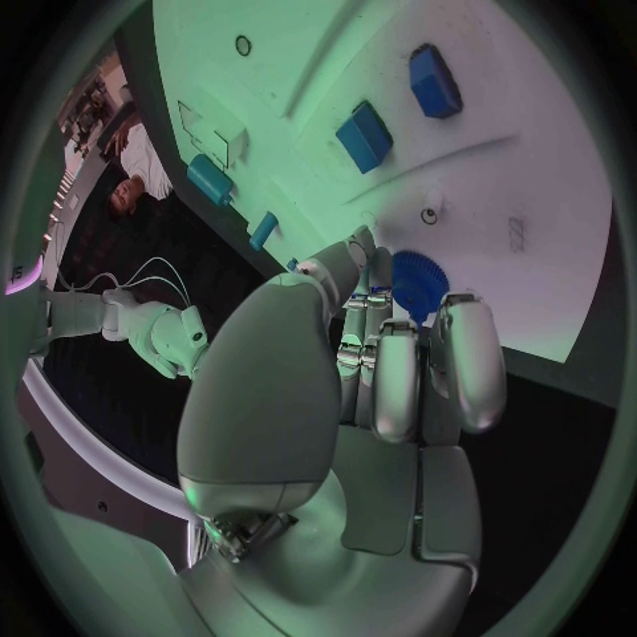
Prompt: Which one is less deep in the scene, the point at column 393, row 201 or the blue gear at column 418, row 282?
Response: I'd say the point at column 393, row 201.

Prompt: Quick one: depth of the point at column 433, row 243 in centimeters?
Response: 11.8 centimetres, roughly.

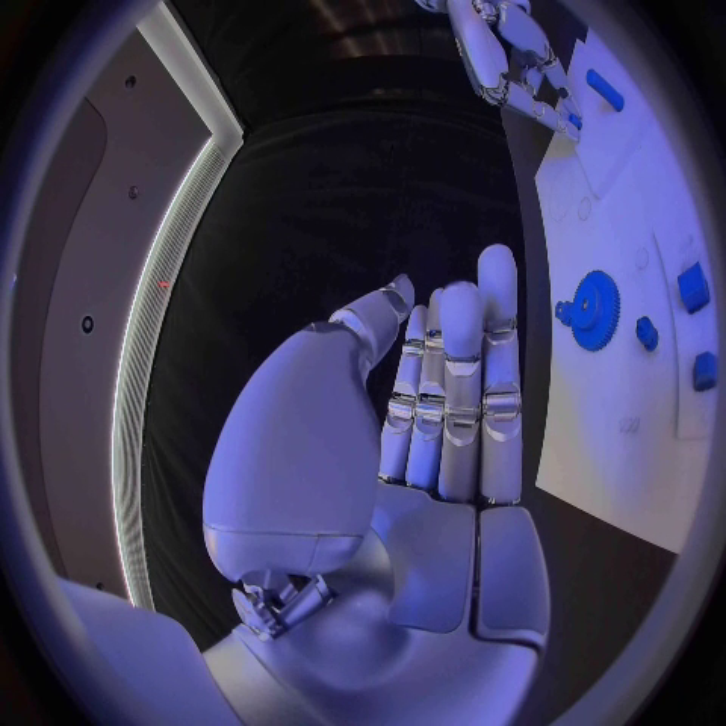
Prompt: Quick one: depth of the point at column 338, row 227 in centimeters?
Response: 74.0 centimetres, roughly.

